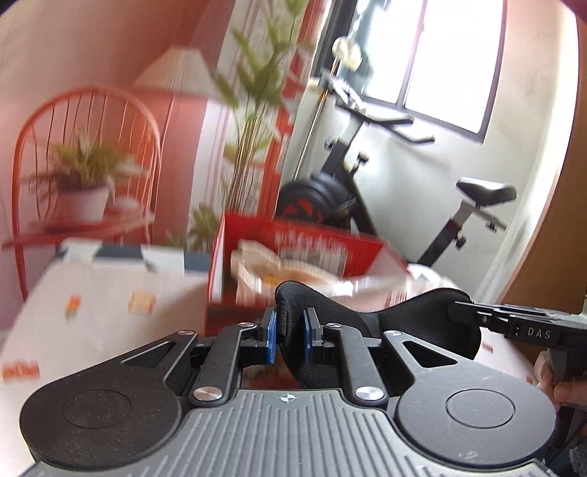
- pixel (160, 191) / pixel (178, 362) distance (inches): 30.6
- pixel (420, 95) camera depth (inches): 49.1
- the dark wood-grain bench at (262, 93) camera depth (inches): not visible
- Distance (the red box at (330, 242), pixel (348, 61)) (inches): 56.4
